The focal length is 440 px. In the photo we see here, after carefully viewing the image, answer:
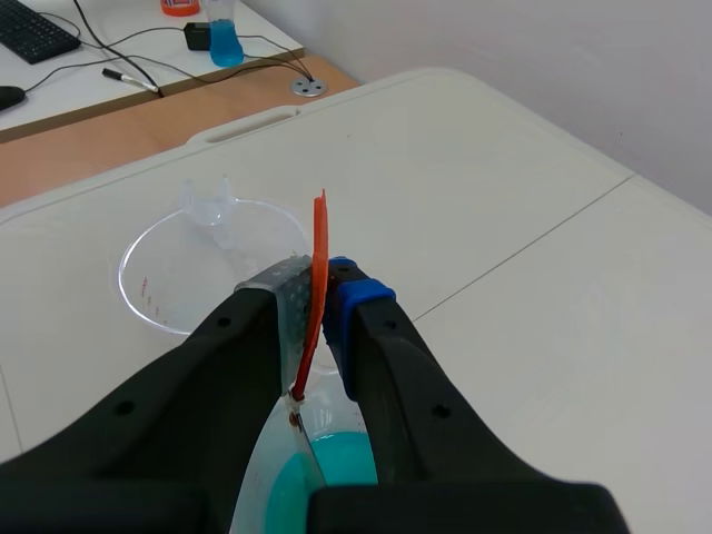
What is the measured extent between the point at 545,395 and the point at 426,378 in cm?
24.4

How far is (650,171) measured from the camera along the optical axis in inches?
21.65

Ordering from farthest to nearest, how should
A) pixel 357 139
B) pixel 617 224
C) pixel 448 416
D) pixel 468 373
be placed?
pixel 357 139, pixel 617 224, pixel 468 373, pixel 448 416

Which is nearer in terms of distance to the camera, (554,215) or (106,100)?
(554,215)

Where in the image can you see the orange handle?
(319, 261)

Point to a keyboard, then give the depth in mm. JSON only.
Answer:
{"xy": [33, 27], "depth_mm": 940}

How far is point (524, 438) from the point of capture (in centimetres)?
26.3

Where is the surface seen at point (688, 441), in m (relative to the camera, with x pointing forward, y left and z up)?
(0.267, -0.203, -0.110)

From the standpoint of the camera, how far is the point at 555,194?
40.4cm

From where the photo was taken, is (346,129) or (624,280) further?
(346,129)

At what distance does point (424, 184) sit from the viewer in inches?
15.82

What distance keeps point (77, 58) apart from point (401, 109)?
81.3cm

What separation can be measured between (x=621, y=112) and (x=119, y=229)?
0.582m

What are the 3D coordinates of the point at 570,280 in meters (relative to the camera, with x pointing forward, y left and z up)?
(0.341, -0.163, -0.013)

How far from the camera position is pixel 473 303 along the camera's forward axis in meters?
0.323

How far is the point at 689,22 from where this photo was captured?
17.78 inches

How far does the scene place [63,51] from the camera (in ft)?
2.978

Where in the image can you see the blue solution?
(335, 480)

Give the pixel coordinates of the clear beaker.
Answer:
(179,273)

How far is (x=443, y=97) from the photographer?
49.6cm

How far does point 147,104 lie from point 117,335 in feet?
2.293
